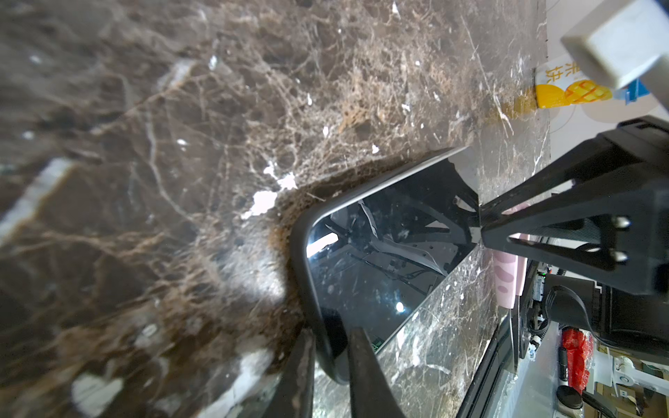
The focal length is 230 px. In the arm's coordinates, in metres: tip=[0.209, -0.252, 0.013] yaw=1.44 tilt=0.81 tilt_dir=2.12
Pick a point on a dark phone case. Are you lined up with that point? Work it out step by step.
Dark phone case: at (319, 211)
Going straight down, the gripper lands at: (329, 344)
Offset right in the image ≈ -0.008 m
Offset up in the image ≈ 0.049 m
Image right, in the arm's axes = (cos(yaw), sin(yaw)) = (cos(1.44), sin(1.44)) = (0.130, 0.991)
Image up, in the arm's axes = (-sin(yaw), cos(yaw)) = (-0.991, 0.130)
Move = offset right * image right + offset up * image up = -0.008 * (0.130, 0.991) + 0.049 * (-0.991, 0.130) = (-0.050, -0.002) m
Goal = tip + move = (0.209, -0.252) + (-0.050, -0.002) = (0.159, -0.254) m
Distance to move = sqrt((-0.050)^2 + (-0.002)^2) = 0.050 m
Lined up (within 0.02 m)? 0.050 >= 0.02, so no
